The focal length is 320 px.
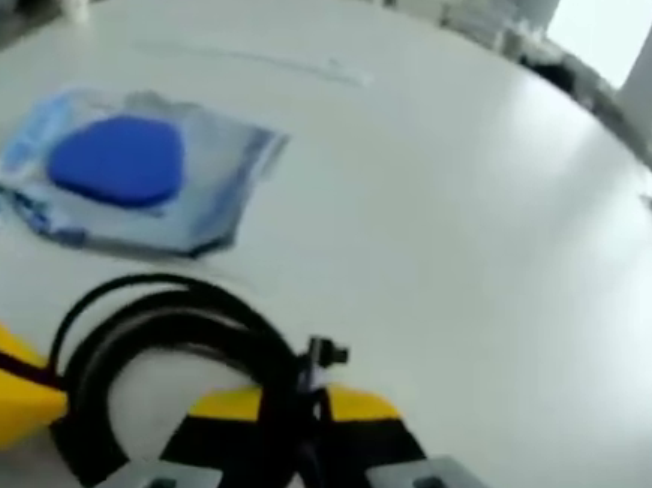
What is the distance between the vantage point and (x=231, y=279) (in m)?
0.148

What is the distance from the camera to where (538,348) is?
0.538 ft

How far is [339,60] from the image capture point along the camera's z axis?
1.090ft

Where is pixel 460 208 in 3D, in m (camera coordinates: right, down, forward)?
(0.099, -0.025, 0.217)

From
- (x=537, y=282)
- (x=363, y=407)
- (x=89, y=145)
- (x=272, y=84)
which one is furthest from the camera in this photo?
(x=272, y=84)

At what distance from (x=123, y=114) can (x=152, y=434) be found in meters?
0.211

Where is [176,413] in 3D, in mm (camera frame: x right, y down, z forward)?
(-59, 70, 106)

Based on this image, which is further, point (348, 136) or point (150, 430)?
point (348, 136)

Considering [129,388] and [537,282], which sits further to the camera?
[537,282]

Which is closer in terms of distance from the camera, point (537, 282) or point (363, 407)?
point (363, 407)

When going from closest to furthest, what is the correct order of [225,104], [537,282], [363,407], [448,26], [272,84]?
[363,407]
[537,282]
[225,104]
[272,84]
[448,26]

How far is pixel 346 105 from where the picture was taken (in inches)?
10.47

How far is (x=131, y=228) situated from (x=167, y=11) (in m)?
0.518

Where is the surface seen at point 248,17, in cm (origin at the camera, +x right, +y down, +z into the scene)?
(-11.1, -36.2, 40.1)

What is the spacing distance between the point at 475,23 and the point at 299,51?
9.263 ft

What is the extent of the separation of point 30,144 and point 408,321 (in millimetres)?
281

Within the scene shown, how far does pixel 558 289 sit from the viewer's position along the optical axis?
197 millimetres

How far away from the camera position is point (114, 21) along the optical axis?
36.4cm

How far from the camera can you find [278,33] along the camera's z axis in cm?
36.1

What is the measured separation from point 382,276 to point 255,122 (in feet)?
0.487

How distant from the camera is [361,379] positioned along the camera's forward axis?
5.26 inches

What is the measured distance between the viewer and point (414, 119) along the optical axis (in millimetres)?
280

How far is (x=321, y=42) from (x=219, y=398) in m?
0.421
